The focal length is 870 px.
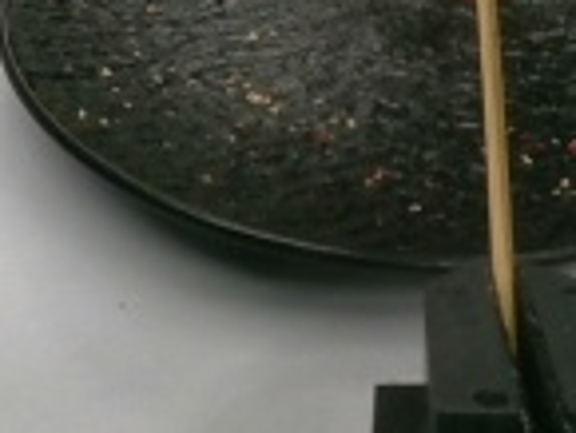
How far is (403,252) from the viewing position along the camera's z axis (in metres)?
0.174

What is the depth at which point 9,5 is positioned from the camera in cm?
23.0

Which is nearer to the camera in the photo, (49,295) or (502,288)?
(502,288)

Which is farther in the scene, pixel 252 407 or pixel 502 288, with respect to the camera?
pixel 252 407

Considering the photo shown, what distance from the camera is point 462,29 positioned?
261mm

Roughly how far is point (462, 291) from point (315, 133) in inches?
4.90

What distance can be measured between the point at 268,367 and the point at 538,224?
6.7cm

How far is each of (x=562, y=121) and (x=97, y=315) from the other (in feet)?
0.422

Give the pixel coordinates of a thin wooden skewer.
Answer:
(490,113)

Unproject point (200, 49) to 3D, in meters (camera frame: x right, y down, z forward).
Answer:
(-0.022, -0.044, 0.242)

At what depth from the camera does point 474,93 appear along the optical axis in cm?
23.8

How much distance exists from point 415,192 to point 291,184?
28 mm

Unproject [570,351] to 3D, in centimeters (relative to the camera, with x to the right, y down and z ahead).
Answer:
(2.8, 1.3, 8.2)

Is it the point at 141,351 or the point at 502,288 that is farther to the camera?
the point at 141,351

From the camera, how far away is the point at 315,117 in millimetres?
226

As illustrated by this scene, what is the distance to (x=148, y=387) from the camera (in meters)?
0.176

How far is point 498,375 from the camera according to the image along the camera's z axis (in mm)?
81

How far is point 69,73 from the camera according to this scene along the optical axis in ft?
0.713
